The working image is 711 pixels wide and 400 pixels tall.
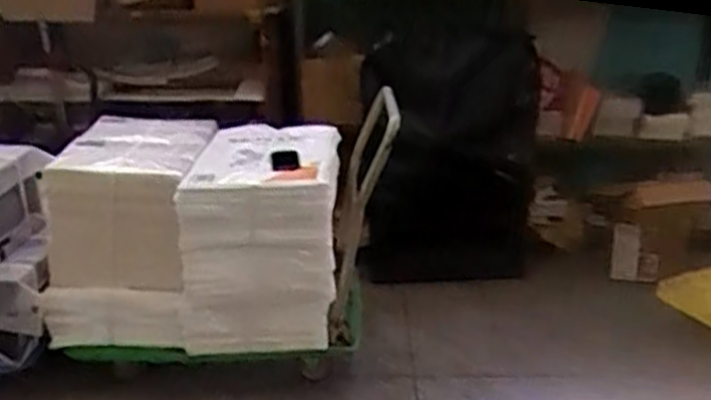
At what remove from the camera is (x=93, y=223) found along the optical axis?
1749 millimetres

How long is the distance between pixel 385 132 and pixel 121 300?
746 mm

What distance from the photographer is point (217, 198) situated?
5.440 ft

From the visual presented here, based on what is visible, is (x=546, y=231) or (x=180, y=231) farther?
(x=546, y=231)

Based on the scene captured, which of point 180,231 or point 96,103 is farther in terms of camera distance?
point 96,103

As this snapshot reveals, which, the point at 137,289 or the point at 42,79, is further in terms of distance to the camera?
the point at 42,79

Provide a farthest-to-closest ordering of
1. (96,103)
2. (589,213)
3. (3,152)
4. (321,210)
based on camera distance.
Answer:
1. (589,213)
2. (96,103)
3. (3,152)
4. (321,210)

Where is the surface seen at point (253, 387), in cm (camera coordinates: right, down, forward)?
(-25.7, 47.2, 191.9)

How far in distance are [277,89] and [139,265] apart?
2.115 ft

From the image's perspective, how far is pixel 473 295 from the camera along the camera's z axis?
2430 mm

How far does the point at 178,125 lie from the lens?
1895 millimetres

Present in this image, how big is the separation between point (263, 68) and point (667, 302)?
139.6 cm

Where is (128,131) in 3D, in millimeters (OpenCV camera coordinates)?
(-567, -172, 1900)

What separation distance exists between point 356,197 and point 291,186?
43.7 cm

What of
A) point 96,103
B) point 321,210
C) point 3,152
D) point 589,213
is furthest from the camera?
point 589,213

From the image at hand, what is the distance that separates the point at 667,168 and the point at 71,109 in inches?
67.72

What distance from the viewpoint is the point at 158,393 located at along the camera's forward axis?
1950 mm

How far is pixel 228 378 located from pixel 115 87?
32.77 inches

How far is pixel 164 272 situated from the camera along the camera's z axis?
5.730ft

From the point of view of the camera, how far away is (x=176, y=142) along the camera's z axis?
1.805 metres

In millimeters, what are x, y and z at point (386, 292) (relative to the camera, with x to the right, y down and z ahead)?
(95, 287, 2358)

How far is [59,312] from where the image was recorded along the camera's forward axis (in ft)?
6.127

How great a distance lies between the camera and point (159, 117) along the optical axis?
199.4 centimetres
